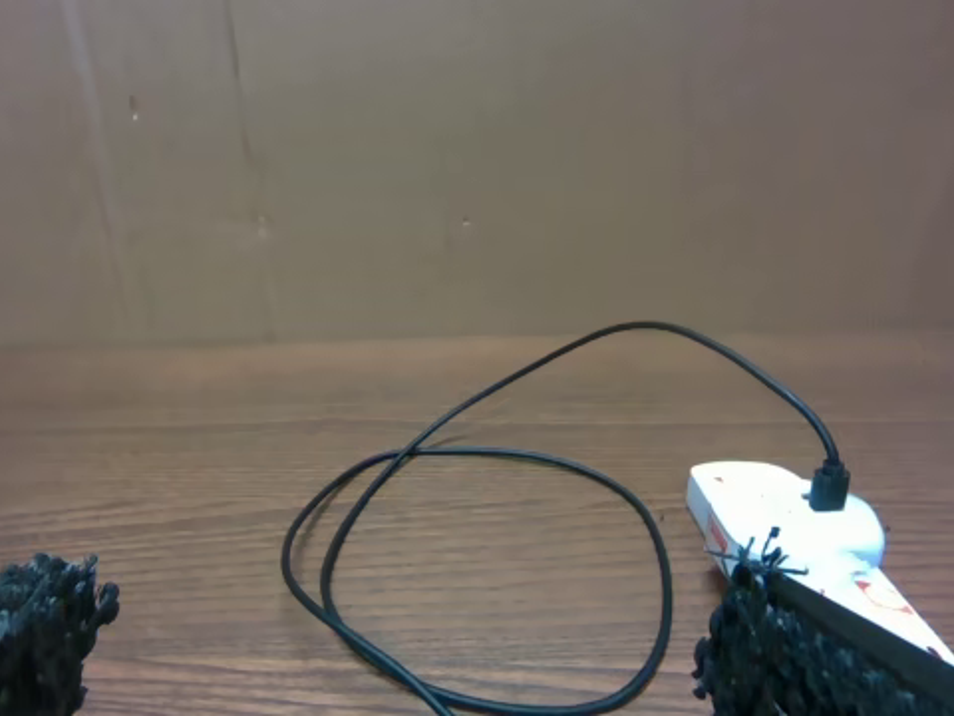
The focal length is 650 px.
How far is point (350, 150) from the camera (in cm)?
57.8
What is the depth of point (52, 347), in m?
0.675
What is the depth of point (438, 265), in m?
0.615
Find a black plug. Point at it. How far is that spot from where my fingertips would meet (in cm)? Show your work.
Where the fingertips would meet: at (410, 591), depth: about 9.5 cm
Black plug: at (829, 486), depth: about 28.7 cm
Ahead = object depth - fingertip depth = 28.7 - 9.5 = 19.2 cm
Right of the fingertips: about 18.8 cm
Down from the fingertips: about 2.4 cm
Straight-line distance = sqrt(ahead^2 + right^2 + down^2) = sqrt(19.2^2 + 18.8^2 + 2.4^2) = 27.0 cm
